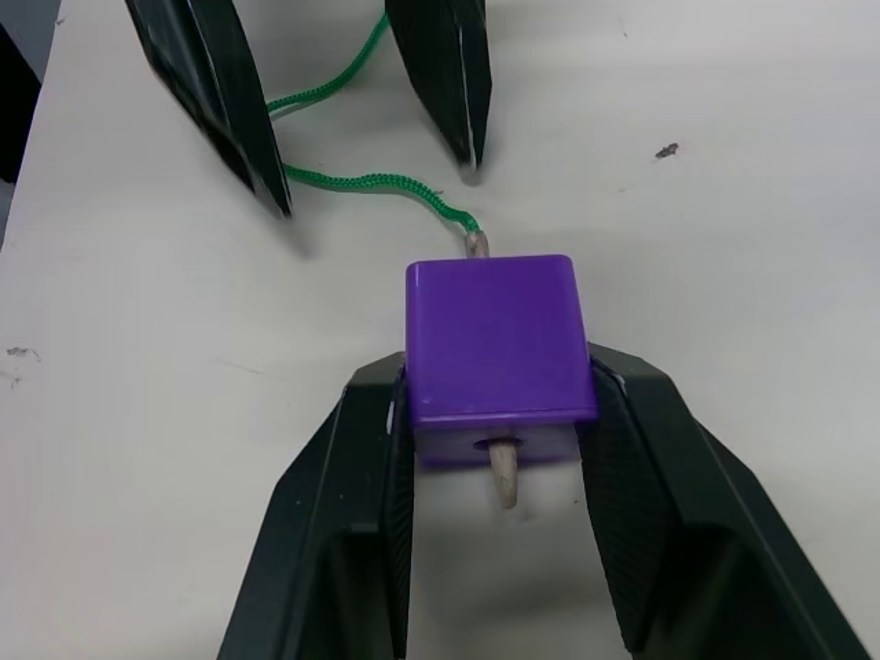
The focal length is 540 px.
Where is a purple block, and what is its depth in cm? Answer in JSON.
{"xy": [498, 351], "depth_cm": 8.5}
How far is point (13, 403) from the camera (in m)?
0.11
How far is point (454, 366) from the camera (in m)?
0.09
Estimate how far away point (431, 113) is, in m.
0.14
